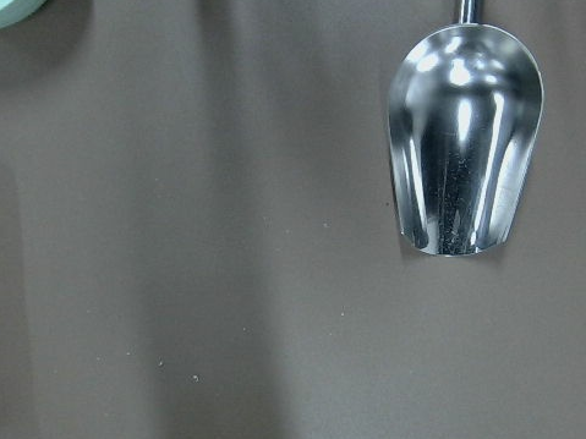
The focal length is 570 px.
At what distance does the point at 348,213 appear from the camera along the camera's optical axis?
39.4 centimetres

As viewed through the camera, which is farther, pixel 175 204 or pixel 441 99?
pixel 175 204

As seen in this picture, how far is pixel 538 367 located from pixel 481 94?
0.187 metres

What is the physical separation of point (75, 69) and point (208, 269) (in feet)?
0.574

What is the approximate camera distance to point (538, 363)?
0.375 metres

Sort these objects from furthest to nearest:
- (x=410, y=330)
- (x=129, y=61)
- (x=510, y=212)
(x=129, y=61) → (x=410, y=330) → (x=510, y=212)

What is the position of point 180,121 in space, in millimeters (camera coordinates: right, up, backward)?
(-80, 69, -410)

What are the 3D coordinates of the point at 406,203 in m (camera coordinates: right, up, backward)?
(0.076, 0.011, -0.374)

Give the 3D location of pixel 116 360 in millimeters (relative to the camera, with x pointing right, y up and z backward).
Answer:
(-125, -100, -403)

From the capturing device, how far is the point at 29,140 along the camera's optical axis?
16.52 inches

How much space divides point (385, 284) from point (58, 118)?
26.4 centimetres

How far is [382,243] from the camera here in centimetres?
39.1

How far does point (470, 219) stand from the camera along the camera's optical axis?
36.6cm

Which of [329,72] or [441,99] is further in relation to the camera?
[329,72]

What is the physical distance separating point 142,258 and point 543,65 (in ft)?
1.017

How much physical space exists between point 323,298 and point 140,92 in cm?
19.7

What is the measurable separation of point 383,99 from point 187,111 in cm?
13.9

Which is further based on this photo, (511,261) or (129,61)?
(129,61)

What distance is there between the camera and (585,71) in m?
0.384

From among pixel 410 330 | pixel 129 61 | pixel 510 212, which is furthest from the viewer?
pixel 129 61

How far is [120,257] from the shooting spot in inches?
16.04

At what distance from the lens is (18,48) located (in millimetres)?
425

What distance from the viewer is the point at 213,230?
0.402 meters
